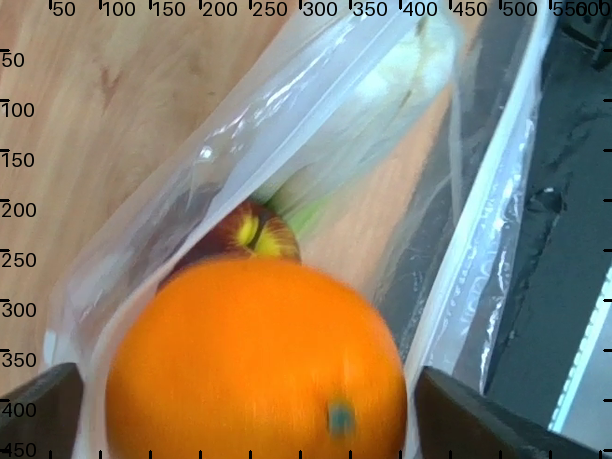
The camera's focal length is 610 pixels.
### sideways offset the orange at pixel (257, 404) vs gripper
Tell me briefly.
Just about 0.2 cm right.

